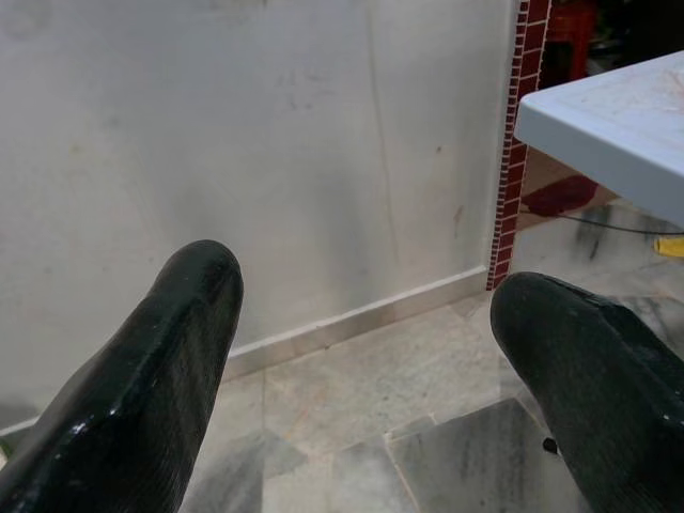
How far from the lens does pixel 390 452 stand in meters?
0.912

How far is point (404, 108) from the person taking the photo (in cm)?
86.4

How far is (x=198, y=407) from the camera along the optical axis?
0.252 ft

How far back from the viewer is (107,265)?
2.815 ft

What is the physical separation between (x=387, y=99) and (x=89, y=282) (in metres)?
0.691

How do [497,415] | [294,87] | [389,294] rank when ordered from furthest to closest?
[389,294] → [497,415] → [294,87]

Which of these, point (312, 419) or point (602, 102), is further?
point (312, 419)

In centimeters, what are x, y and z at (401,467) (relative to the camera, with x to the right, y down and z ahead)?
(11.6, 43.3, 88.7)

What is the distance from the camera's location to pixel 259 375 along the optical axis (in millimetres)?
1107

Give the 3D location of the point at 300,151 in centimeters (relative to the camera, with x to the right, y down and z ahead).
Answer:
(-8.4, -20.2, 84.5)

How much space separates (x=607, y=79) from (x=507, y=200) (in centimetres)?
58.0

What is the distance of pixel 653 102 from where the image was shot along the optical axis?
42.4 cm

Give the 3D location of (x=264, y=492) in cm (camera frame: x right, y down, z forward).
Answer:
(-16.3, 48.3, 88.5)

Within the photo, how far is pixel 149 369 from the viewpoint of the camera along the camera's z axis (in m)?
0.061

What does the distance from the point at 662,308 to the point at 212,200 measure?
112.8 cm

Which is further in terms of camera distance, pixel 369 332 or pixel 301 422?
pixel 369 332

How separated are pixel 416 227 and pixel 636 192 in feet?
2.231

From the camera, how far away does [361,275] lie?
3.489 feet

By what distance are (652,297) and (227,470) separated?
1.136 metres

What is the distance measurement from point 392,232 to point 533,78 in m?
0.435

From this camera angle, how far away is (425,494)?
0.845m

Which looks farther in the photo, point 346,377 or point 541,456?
point 346,377

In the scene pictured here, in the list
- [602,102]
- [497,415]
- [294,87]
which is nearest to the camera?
[602,102]
